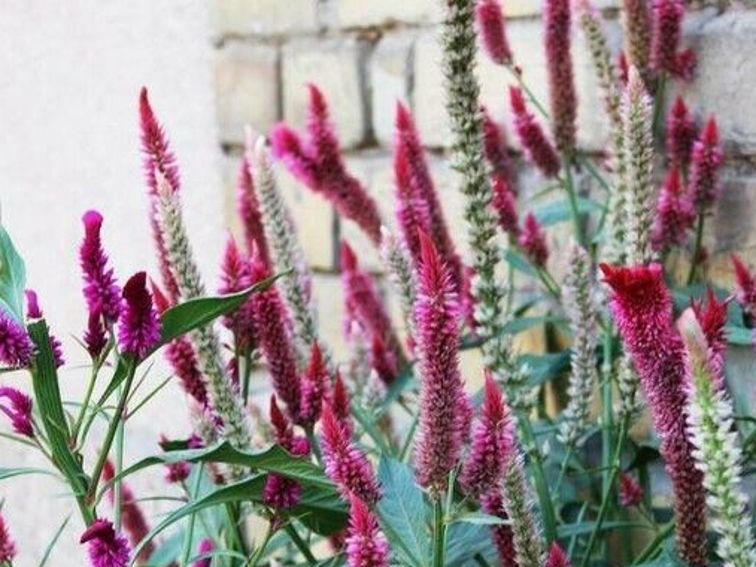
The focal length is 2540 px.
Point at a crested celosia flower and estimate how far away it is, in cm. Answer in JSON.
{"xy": [661, 390], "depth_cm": 134.4}
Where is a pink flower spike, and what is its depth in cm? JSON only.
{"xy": [137, 318], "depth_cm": 132.9}
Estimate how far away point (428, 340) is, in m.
1.308
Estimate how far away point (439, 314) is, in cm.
129.8
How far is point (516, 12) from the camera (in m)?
1.918
